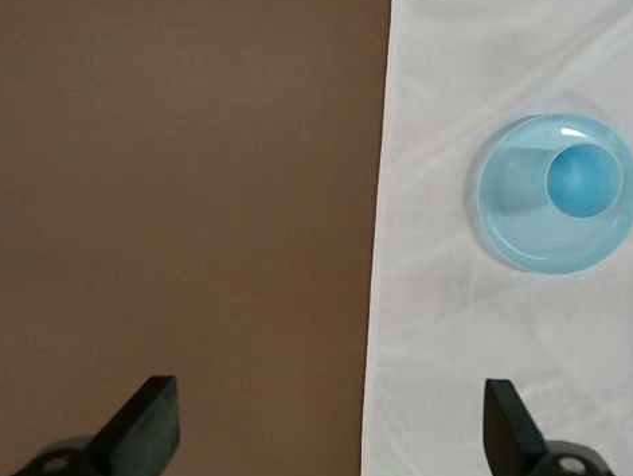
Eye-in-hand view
(1) What is the Euclidean distance between the point at (476, 214) and the point at (437, 382)? In mm, please.
Solution: Somewhere around 215mm.
(2) Need depth of the point at (47, 46) from the camera. In mm, please.
Solution: About 610mm from the camera.
(3) distance camera the point at (325, 30)
In mm, please.
Solution: I'd estimate 571mm.
(4) So how far away from us is the point at (476, 214) in this picture? In mm, please.
Solution: Somewhere near 594mm.
(5) Which of the point at (605, 202) and the point at (71, 226) is at the greater distance from the camera?
Solution: That would be the point at (71, 226).
(6) how far away is the point at (79, 93) from the camera in this shot
In mm, please.
Solution: The point at (79, 93) sits about 617mm away.
(7) depth of the point at (437, 382)
In mm, please.
Solution: Around 644mm.
(8) Measure the straight-line distance from the point at (79, 93) to the point at (47, 46). In mm, please.
Solution: About 62mm apart.
